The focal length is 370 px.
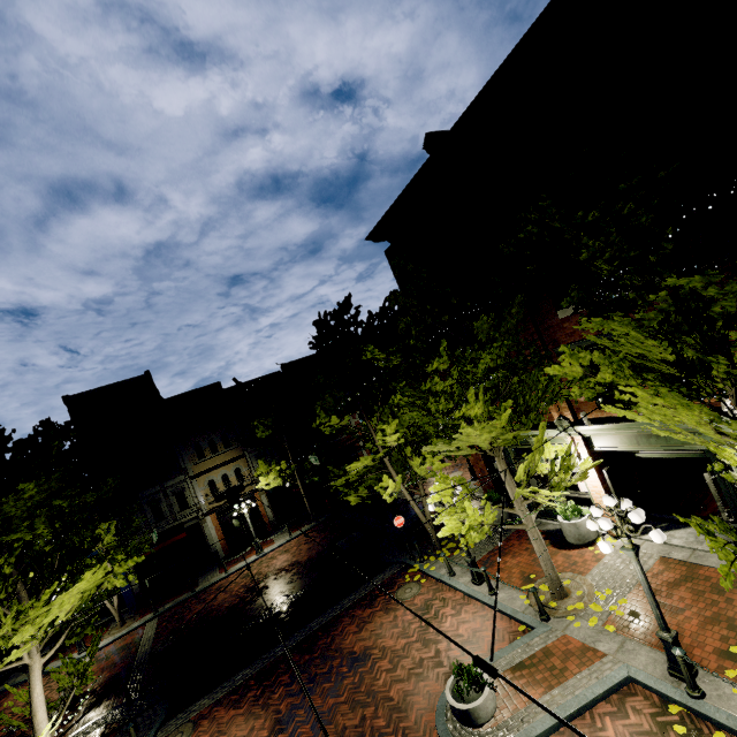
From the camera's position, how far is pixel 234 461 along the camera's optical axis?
93.6 ft

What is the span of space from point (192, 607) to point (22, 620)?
582 inches

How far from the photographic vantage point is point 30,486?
318 inches

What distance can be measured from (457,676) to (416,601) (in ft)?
15.2

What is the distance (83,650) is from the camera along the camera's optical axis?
64.5ft

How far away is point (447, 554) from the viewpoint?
1482 cm

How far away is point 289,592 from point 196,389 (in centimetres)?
1686

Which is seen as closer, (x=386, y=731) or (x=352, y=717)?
(x=386, y=731)

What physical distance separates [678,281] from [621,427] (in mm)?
7727

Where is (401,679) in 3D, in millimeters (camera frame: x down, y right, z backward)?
(8354, 880, -9883)

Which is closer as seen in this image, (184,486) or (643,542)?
(643,542)

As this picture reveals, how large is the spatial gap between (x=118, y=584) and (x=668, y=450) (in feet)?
52.1

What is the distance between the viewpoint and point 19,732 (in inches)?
581

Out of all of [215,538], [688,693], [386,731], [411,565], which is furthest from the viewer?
[215,538]

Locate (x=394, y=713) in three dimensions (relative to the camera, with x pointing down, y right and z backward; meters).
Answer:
(8.42, 0.63, -8.99)

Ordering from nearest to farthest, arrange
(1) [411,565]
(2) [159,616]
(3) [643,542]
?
(3) [643,542], (1) [411,565], (2) [159,616]

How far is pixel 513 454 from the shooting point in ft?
48.5

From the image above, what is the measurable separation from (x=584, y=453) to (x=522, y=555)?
4.26 meters

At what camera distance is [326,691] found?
1052 centimetres

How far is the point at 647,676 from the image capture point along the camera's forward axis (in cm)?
738

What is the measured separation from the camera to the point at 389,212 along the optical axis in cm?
1543

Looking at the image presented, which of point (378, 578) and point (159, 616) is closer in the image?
point (378, 578)

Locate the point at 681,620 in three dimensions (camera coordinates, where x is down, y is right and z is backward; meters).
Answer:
(5.67, 7.04, -8.30)
